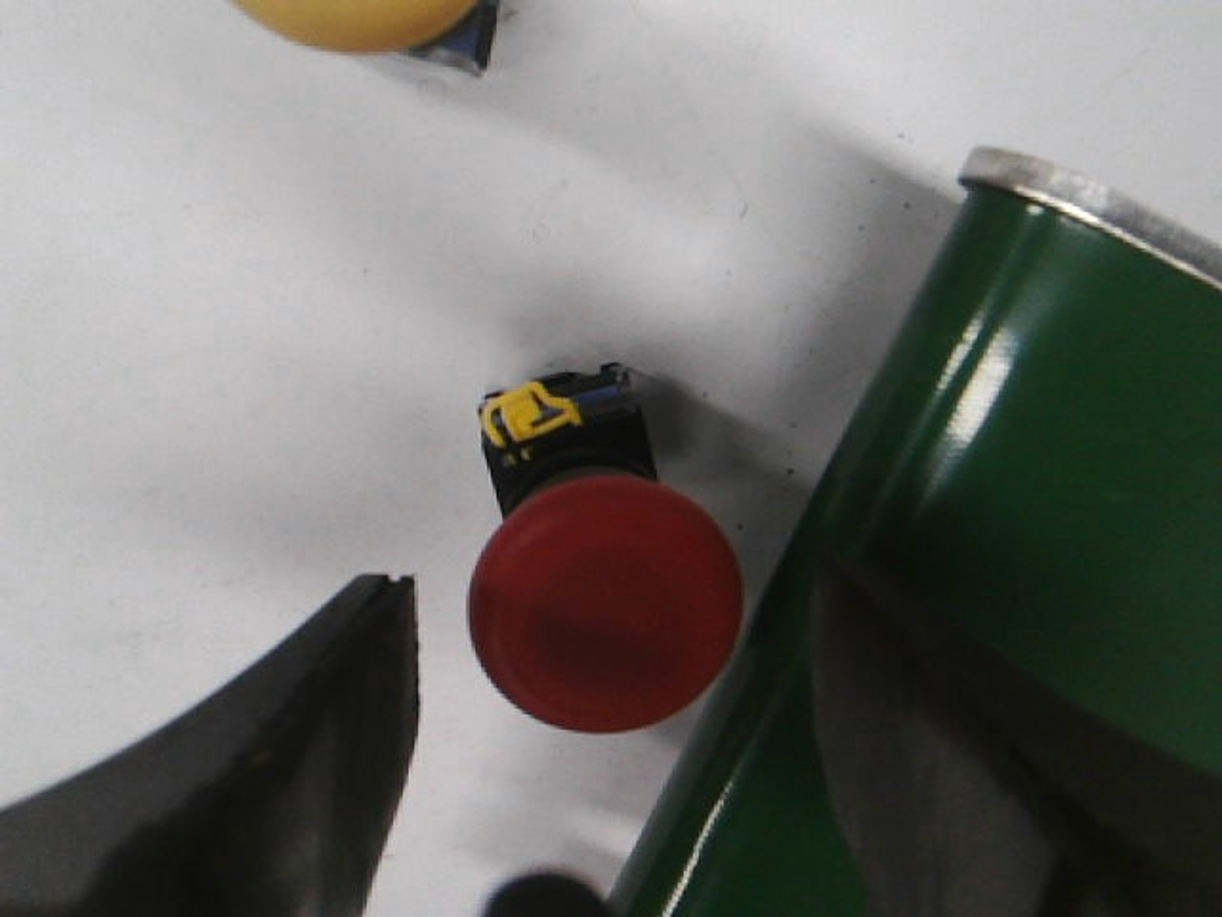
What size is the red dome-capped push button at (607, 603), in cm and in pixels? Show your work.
Actual size ≈ 3.8 cm
Edge pixels: (470, 603), (741, 603)
Apparent size = 741 - 470 = 271 px
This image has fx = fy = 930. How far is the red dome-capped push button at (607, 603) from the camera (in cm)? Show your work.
Distance from the camera = focal length · actual size / apparent size = 930 · 3.8 / 271 = 13.0 cm
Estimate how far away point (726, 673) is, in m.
0.16
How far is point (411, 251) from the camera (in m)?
0.19
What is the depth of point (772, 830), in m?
0.15
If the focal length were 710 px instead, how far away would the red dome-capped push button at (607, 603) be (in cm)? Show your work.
Distance from the camera = focal length · actual size / apparent size = 710 · 3.8 / 271 = 10.0 cm
